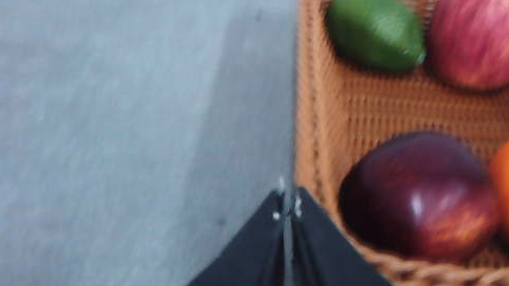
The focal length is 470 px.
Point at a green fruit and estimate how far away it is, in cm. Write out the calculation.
Location: (375, 28)
Endpoints: (327, 7), (425, 53)
Span in the image = √((425 - 327)² + (53 - 7)²) = 108 px
Actual span ≈ 8.1 cm
Distance = focal length × actual span / span in the image = 470 × 8.1 / 108 = 35.2 cm
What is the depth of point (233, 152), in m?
0.304
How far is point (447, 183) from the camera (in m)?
0.197
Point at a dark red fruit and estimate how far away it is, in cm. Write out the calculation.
Location: (421, 196)
Endpoints: (345, 178), (499, 209)
Span in the image = √((499 - 345)² + (209 - 178)²) = 157 px
Actual span ≈ 6.7 cm
Distance = focal length × actual span / span in the image = 470 × 6.7 / 157 = 20.1 cm
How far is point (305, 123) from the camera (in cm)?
22.9
